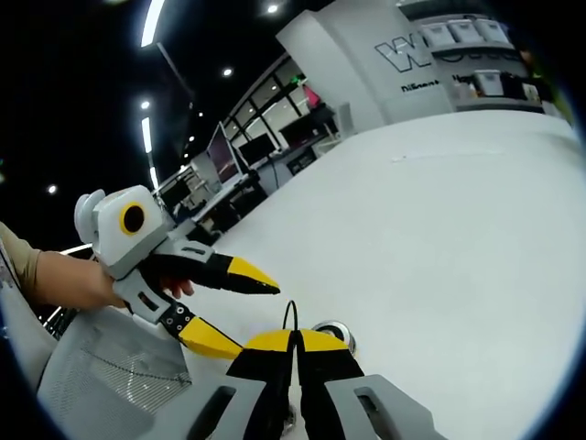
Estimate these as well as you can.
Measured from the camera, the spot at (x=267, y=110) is 336.2 centimeters away.
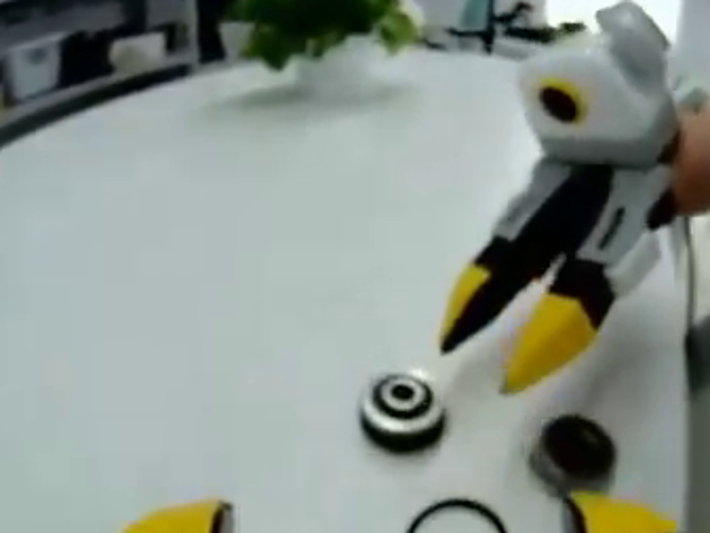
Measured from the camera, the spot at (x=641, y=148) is 17.5 centimeters away.
